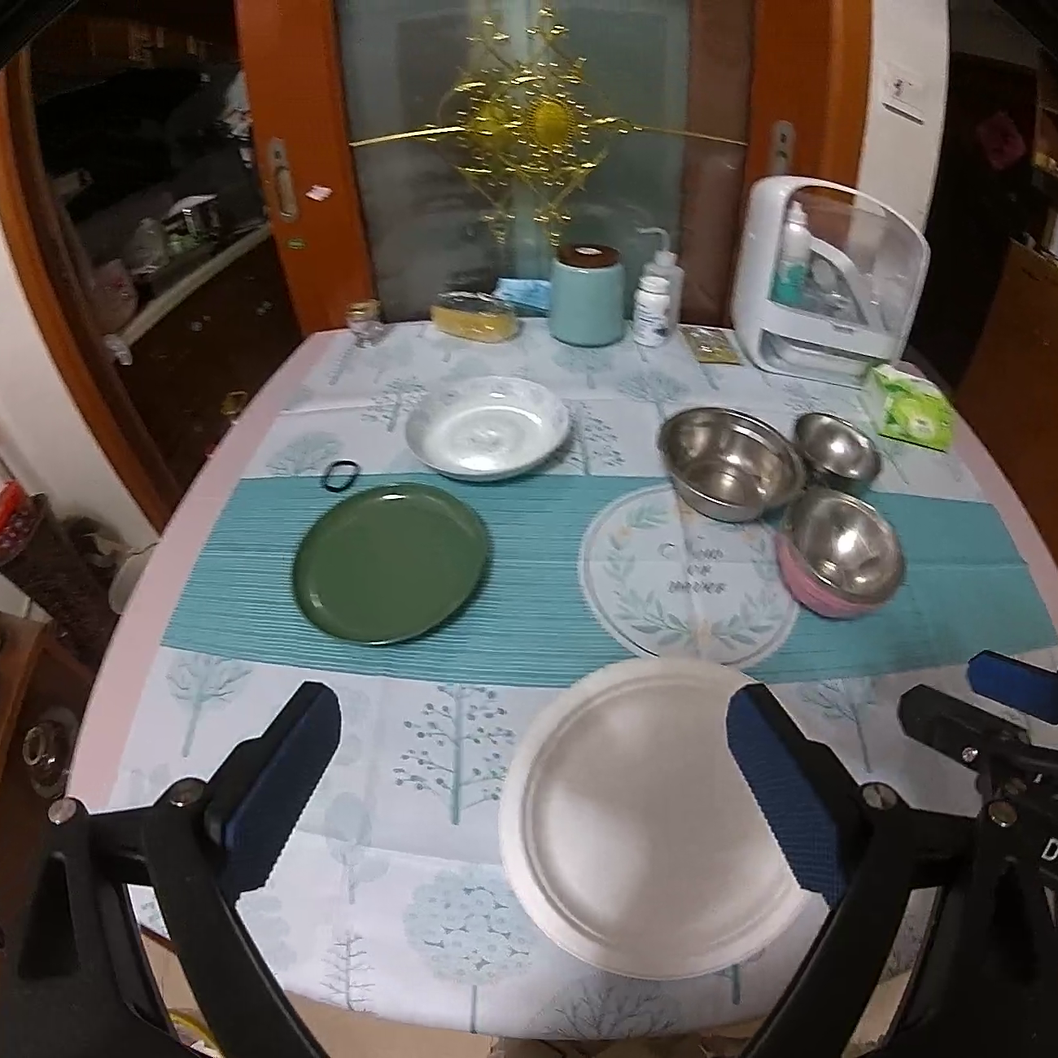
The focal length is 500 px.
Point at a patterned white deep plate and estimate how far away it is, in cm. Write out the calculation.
Pixel: (488, 426)
Opposite edges: (407, 443), (570, 413)
Span in pixels = √((570 − 407)² + (443 − 413)²) = 166 px
True span ≈ 17.7 cm
Distance from the camera = focal length × true span ÷ span in pixels = 500 × 17.7 ÷ 166 = 53.3 cm
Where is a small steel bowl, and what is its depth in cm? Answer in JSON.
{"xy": [837, 446], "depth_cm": 46.7}
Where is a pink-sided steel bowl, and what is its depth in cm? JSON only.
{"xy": [840, 552], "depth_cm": 38.1}
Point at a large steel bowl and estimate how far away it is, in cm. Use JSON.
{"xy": [732, 463], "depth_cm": 49.3}
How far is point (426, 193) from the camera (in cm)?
61.7
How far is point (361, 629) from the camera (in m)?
0.39
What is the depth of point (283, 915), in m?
0.24
